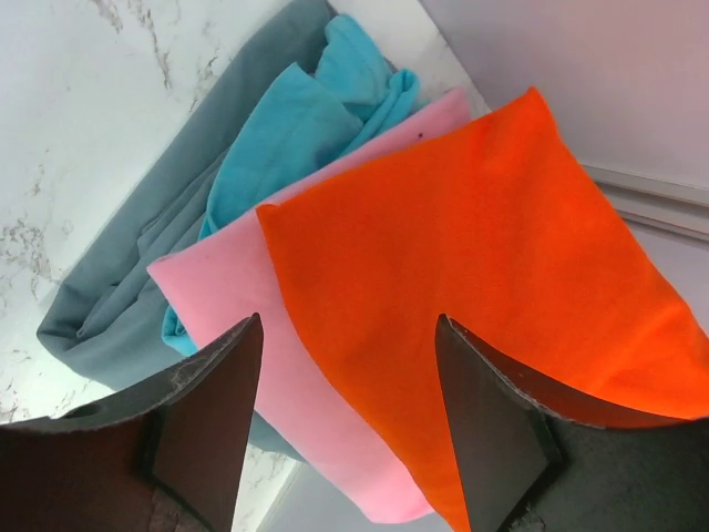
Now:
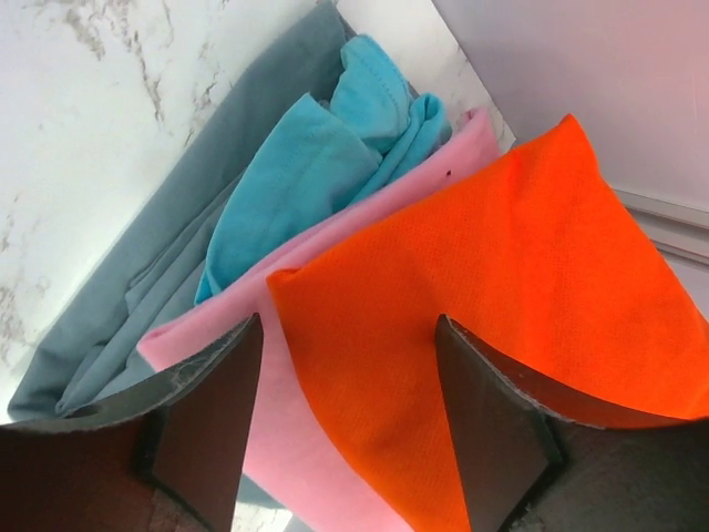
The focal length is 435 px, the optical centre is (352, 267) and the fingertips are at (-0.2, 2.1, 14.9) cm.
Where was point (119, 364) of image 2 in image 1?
[131, 297]
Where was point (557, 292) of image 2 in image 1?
[514, 236]
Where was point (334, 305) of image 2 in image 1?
[314, 238]
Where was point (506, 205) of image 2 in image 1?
[471, 162]
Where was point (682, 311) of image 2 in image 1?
[633, 262]
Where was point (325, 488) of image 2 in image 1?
[309, 408]
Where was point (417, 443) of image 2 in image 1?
[386, 357]
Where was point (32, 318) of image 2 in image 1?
[58, 258]
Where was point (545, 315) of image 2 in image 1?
[502, 256]
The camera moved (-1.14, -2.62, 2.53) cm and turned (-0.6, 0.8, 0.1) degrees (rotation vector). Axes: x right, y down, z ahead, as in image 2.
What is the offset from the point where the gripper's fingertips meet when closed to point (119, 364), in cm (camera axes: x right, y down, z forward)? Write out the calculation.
Match in image 1: (131, 297)
Lens distortion: small
Corrected for the turn = (131, 297) rotated by (0.6, -0.8, -0.1) degrees = (124, 293)
Disparity in y = 293 − 364 = -71 px
Pixels from centre = 293 − 267 = 26 px
Depth = (focal length × move down − pixels from centre × move ahead) / disparity = (435 × (-2.62) − 26 × 2.53) / (-71) = (-1139.7 − 65.78) / (-71) = -1205.48 / (-71) = 17.0 cm
Right of the camera = (x − centre x) × depth / focal length = (119 − 352) × 17.0 / 435 = -9.1 cm
Down from the camera = (y − centre y) × depth / focal length = (364 − 267) × 17.0 / 435 = 3.8 cm
Offset = (right, down, depth) − fingertips = (-9.1, 3.8, 17.0) − (-0.2, 2.1, 14.9) = (-8.9, 1.7, 2.1) cm
If I closed now, would that point be between the fingertips? no
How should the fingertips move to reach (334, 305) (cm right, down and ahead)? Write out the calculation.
Match in image 1: (314, 238)
Lens distortion: small
Corrected for the turn = (314, 238) rotated by (0.6, -0.8, -0.1) degrees = (308, 233)
Disparity in y = 233 − 305 = -72 px
Pixels from centre = 233 − 267 = -34 px
Depth = (focal length × move down − pixels from centre × move ahead) / disparity = (435 × (-2.62) − (-34) × 2.53) / (-72) = (-1139.7 − (-86.02)) / (-72) = -1053.68 / (-72) = 14.6 cm
Right of the camera = (x − centre x) × depth / focal length = (334 − 352) × 14.6 / 435 = -0.6 cm
Down from the camera = (y − centre y) × depth / focal length = (305 − 267) × 14.6 / 435 = 1.3 cm
Offset = (right, down, depth) − fingertips = (-0.6, 1.3, 14.6) − (-0.2, 2.1, 14.9) = (-0.4, -0.8, -0.3) cm
If I closed now, would that point be between the fingertips? yes
